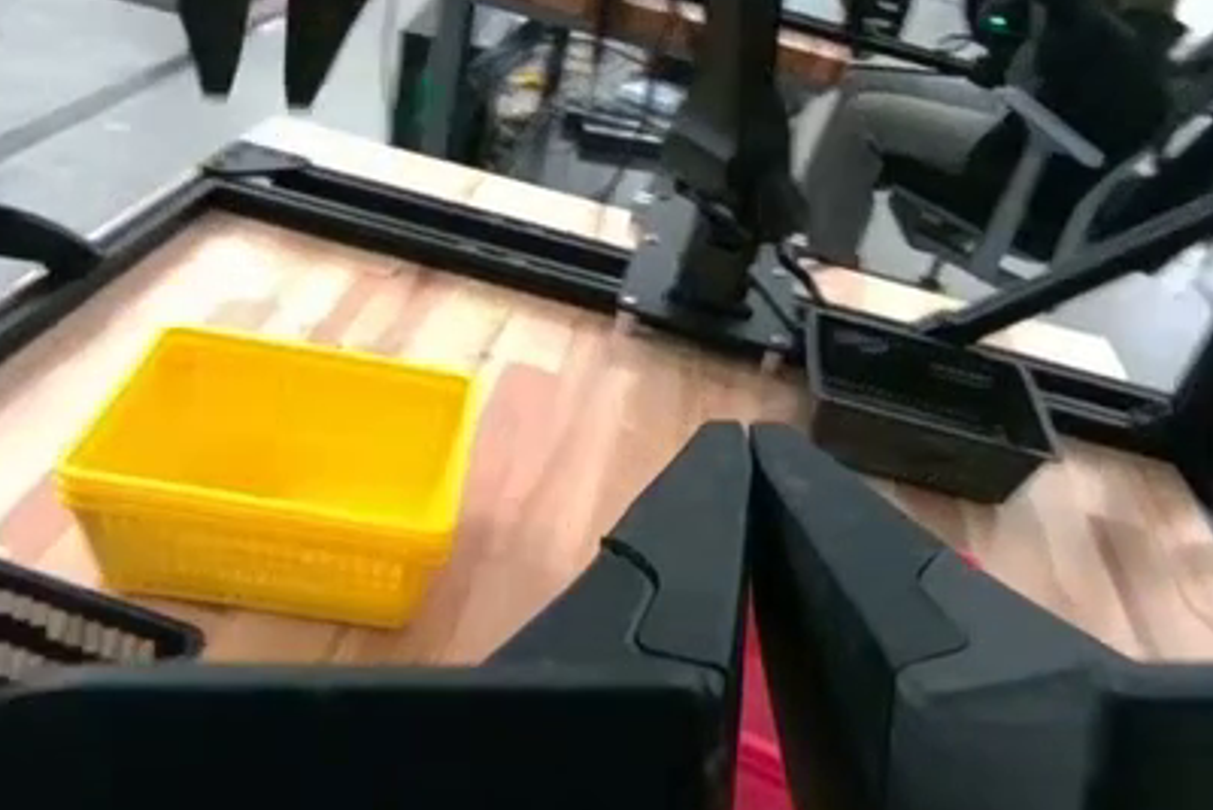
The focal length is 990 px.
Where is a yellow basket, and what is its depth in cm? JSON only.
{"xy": [316, 426], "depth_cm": 47.7}
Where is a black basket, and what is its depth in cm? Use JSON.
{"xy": [911, 383], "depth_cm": 69.1}
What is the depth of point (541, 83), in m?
2.751
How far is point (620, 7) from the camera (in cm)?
163.0
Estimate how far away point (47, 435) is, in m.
0.476
